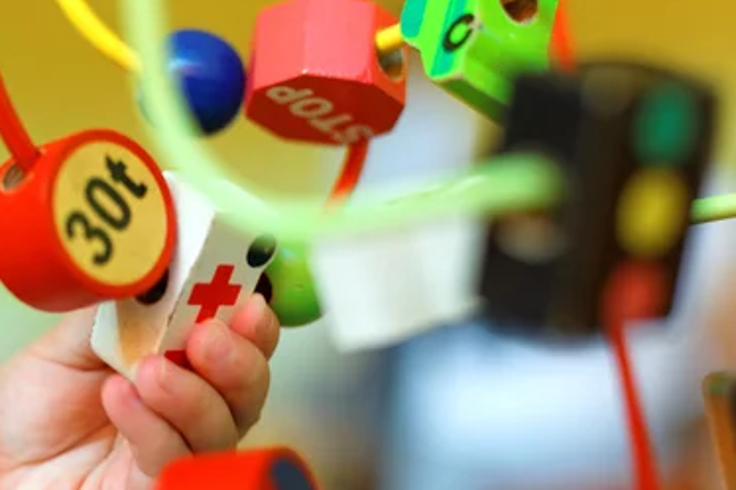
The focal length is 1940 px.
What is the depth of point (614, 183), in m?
0.230
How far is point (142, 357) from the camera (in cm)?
35.8
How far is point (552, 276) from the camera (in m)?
0.231
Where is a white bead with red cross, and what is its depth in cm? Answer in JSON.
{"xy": [184, 286], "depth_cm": 34.2}
